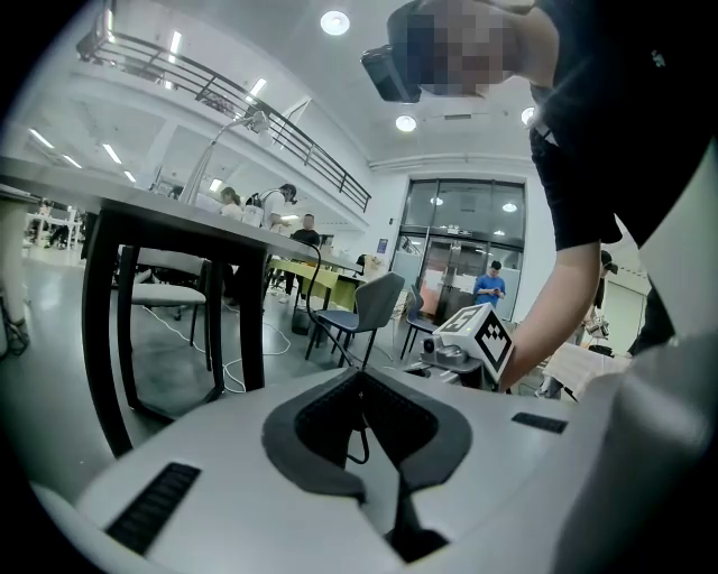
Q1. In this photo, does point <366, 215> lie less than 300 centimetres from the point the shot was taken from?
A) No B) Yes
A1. A

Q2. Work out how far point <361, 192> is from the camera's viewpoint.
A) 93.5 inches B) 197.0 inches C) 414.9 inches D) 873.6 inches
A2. B

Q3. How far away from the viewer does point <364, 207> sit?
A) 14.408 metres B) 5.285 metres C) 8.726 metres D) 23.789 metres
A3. B

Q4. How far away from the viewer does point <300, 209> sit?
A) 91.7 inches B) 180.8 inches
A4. B

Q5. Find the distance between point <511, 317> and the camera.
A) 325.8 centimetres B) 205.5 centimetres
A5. A

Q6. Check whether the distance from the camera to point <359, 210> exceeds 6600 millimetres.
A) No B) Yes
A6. A

